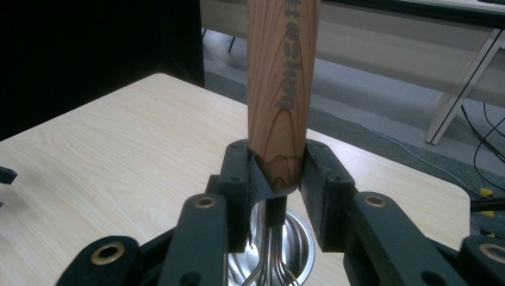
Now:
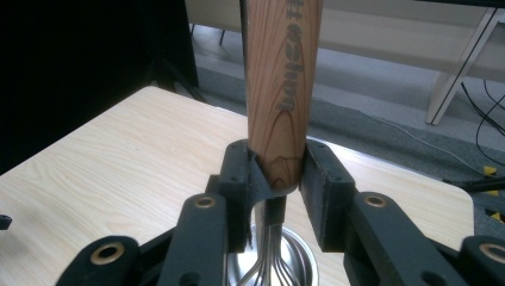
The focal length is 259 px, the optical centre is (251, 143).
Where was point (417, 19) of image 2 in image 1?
[422, 39]
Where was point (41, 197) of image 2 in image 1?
[44, 160]
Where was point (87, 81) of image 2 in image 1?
[97, 70]
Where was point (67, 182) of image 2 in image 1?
[71, 150]
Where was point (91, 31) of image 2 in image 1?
[106, 22]
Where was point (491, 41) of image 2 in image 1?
[492, 65]
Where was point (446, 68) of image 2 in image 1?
[447, 89]
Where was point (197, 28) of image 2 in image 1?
[208, 33]
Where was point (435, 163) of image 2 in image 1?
hidden
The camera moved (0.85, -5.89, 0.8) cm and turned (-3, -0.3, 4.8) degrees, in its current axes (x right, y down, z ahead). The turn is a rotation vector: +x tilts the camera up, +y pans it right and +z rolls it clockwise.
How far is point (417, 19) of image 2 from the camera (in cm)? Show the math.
In image 1: (422, 39)
Lens distortion: small
Without the rotation = (422, 39) rotated by (3, 0.3, -4.8) degrees = (418, 8)
Disparity in y = 8 - 19 = -11 px
Pixels from centre = 8 - 143 = -135 px
Depth = (focal length * move down - pixels from centre * move ahead) / disparity = (259 * (-5.89) - (-135) * 0.8) / (-11) = (-1525.51 - (-108)) / (-11) = -1417.51 / (-11) = 128.9 cm
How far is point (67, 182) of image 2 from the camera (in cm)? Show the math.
In image 1: (71, 150)
Lens distortion: small
Without the rotation = (71, 150) rotated by (3, 0.3, -4.8) degrees = (74, 151)
Disparity in y = 151 - 182 = -31 px
Pixels from centre = 151 - 143 = 8 px
Depth = (focal length * move down - pixels from centre * move ahead) / disparity = (259 * (-5.89) - 8 * 0.8) / (-31) = (-1525.51 - 6.4) / (-31) = -1531.91 / (-31) = 49.4 cm
